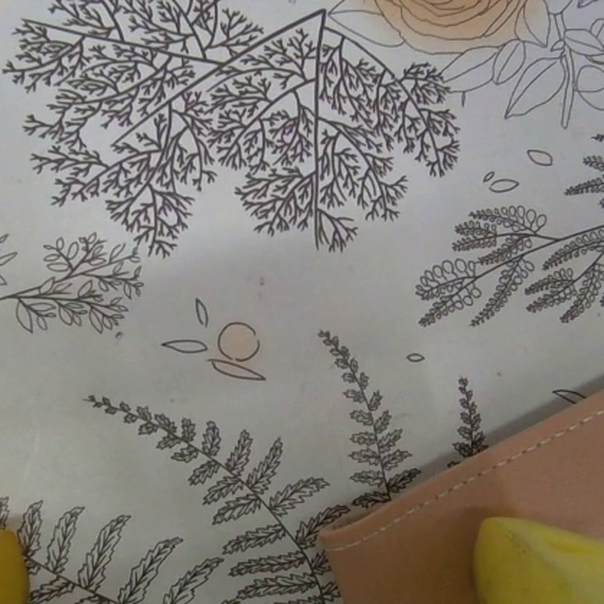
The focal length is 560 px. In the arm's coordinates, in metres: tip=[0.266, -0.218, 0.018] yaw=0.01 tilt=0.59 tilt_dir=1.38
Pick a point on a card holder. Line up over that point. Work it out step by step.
Card holder: pixel (601, 469)
Going straight down, the gripper lands at: (240, 544)
Offset right in the image ≈ 0.064 m
Offset up in the image ≈ 0.012 m
Image right, in the arm's axes = (cos(yaw), sin(yaw)) = (cos(0.01), sin(0.01)) = (1.000, 0.010)
Image up, in the arm's axes = (-sin(yaw), cos(yaw)) = (-0.010, 1.000)
Move = offset right × image right + offset up × image up = 0.064 × (1.000, 0.010) + 0.012 × (-0.010, 1.000) = (0.064, 0.013) m
New position = tip + move = (0.266, -0.218) + (0.064, 0.013) = (0.330, -0.205) m
Distance to move = √(0.064² + 0.013²) = 0.065 m
Already lined up (within 0.02 m)? 0.065 ≥ 0.02, so no
